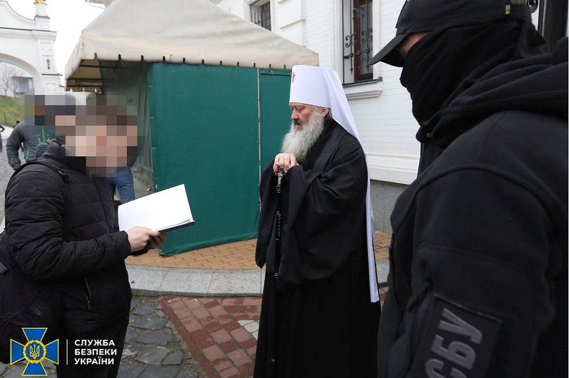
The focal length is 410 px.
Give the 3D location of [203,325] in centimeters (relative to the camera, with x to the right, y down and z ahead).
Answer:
(-70, 118, 353)

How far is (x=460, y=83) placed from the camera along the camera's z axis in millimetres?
1019

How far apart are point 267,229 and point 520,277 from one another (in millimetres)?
1818

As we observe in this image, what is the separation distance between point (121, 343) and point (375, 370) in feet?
4.96

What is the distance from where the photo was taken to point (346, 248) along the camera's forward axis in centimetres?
235

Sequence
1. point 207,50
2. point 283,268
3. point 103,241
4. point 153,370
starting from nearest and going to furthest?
1. point 103,241
2. point 283,268
3. point 153,370
4. point 207,50

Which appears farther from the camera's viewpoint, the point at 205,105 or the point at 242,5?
the point at 242,5

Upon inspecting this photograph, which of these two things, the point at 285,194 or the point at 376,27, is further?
the point at 376,27

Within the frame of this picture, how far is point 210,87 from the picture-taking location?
17.1 ft

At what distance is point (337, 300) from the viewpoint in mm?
2383

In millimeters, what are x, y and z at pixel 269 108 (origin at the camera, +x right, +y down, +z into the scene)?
(-205, -1112, 5676)

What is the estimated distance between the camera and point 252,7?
8969mm

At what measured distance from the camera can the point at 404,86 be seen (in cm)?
127

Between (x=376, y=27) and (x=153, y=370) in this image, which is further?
(x=376, y=27)

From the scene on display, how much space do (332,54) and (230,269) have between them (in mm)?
3891

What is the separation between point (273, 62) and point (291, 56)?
0.27 m

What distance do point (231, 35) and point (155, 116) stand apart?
57.9 inches

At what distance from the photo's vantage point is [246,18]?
29.5ft

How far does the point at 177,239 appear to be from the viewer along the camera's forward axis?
207 inches

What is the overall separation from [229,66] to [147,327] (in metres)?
3.31

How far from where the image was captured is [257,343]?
2496 mm

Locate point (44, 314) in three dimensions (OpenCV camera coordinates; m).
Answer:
(-0.99, 0.51, 1.69)

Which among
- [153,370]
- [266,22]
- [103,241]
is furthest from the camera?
[266,22]
